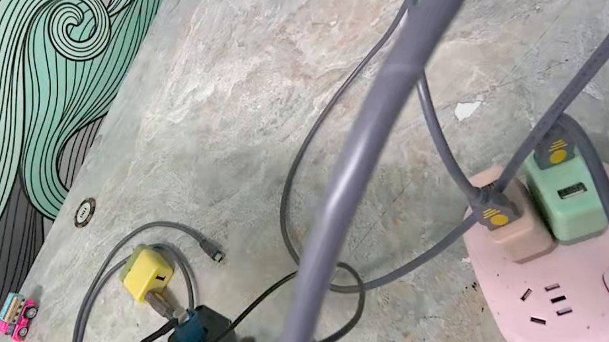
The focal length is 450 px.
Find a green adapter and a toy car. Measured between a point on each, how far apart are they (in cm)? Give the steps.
Green adapter: pixel (563, 189), depth ~ 22.9 cm
Toy car: pixel (17, 310), depth ~ 54.7 cm
Offset across the image ~ 50.1 cm
Depth offset = 54.7 - 22.9 = 31.8 cm
Straight-line distance = sqrt(offset across the image**2 + depth offset**2) = sqrt(50.1**2 + 31.8**2) = 59.3 cm
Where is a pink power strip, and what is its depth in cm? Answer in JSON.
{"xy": [563, 302], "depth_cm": 24.4}
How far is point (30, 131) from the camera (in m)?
0.668
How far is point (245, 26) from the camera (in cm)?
60.1
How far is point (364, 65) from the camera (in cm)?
44.1
